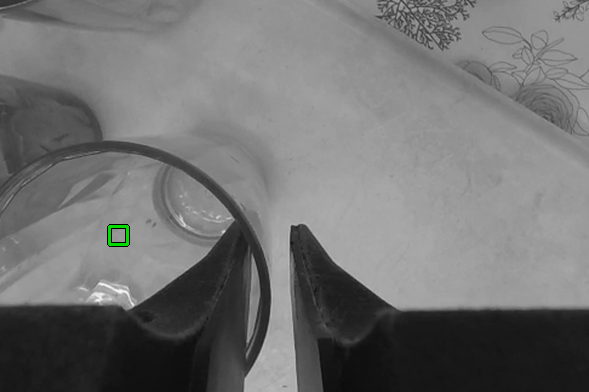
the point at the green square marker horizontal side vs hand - Left.
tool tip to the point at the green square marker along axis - 0.8 inches.
